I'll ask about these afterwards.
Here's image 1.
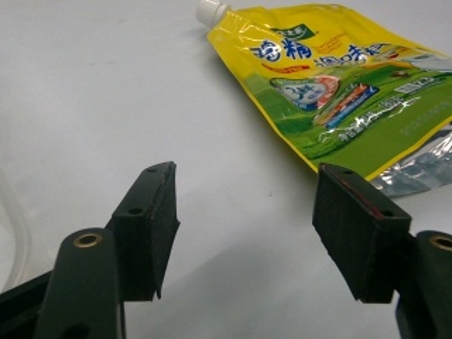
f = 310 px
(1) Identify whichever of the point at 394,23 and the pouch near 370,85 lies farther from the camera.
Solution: The point at 394,23
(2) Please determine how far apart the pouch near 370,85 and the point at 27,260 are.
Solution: 17.2 centimetres
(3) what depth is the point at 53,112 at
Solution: 17.8 centimetres
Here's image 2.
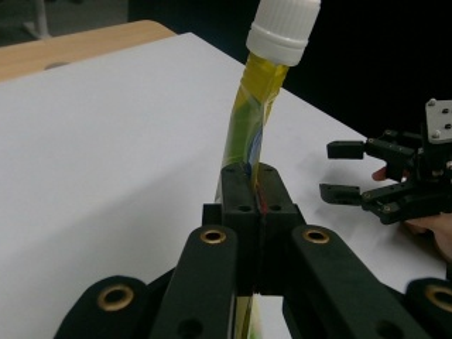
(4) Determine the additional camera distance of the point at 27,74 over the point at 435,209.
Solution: 8.7 centimetres
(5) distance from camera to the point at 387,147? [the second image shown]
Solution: 33.0 centimetres
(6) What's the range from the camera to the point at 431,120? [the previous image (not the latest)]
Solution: 12.2 centimetres
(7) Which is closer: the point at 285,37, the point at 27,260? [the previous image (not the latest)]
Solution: The point at 27,260
